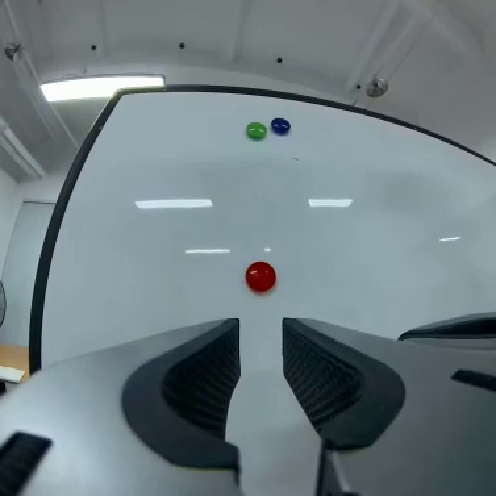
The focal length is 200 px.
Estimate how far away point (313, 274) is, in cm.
21.1
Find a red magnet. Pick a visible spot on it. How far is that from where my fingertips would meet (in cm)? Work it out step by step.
Where the fingertips would meet: pixel (286, 311), depth ≈ 11.0 cm
Red magnet: pixel (262, 275), depth ≈ 19.2 cm
Ahead = object depth - fingertip depth = 19.2 - 11.0 = 8.2 cm
Right of the fingertips ≈ -1.8 cm
Down from the fingertips ≈ 0.1 cm
Distance = sqrt(ahead^2 + right^2 + down^2) = sqrt(8.2^2 + (-1.8)^2 + 0.1^2) = 8.4 cm
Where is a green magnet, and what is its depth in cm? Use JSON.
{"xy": [257, 129], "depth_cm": 26.7}
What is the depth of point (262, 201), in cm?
23.4
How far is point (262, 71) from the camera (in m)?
1.966
